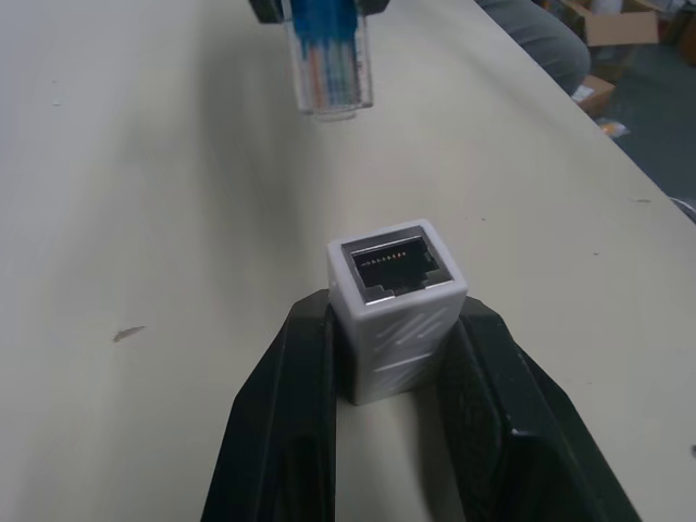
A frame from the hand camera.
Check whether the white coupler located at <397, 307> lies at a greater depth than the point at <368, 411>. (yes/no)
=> No.
